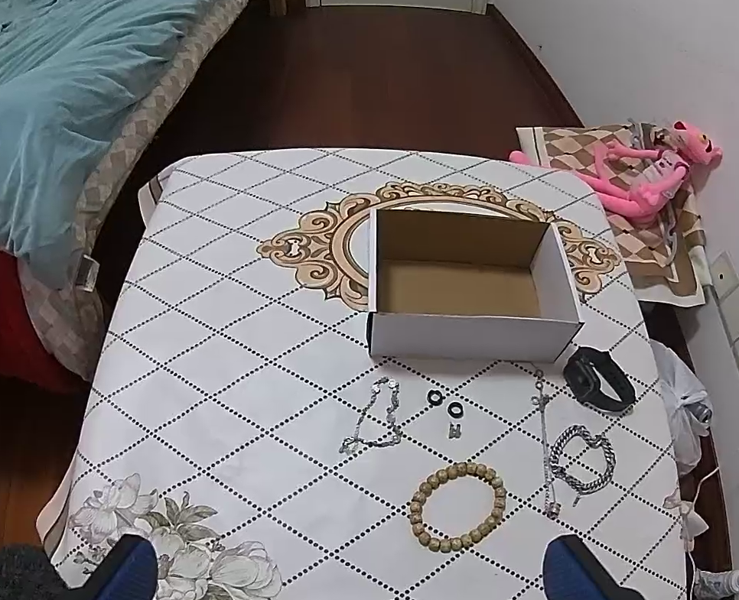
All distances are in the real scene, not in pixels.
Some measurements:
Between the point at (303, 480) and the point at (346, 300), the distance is 0.18 m.
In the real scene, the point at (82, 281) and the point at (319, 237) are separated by 0.33 m, point to point.
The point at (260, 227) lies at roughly 0.52 m from the camera.
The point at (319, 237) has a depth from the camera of 0.52 m.
